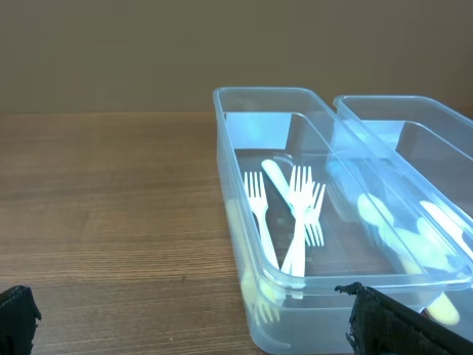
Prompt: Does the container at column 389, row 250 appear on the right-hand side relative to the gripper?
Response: yes

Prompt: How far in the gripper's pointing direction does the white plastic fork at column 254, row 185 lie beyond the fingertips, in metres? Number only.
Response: 0.309

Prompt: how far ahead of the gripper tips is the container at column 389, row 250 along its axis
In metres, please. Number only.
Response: 0.192

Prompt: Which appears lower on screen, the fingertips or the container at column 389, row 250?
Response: the fingertips

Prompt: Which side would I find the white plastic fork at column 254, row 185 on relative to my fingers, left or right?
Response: right

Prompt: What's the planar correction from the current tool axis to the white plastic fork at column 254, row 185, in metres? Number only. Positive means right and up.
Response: (0.075, -0.115)

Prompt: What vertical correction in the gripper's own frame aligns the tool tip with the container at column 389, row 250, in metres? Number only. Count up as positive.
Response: -0.128

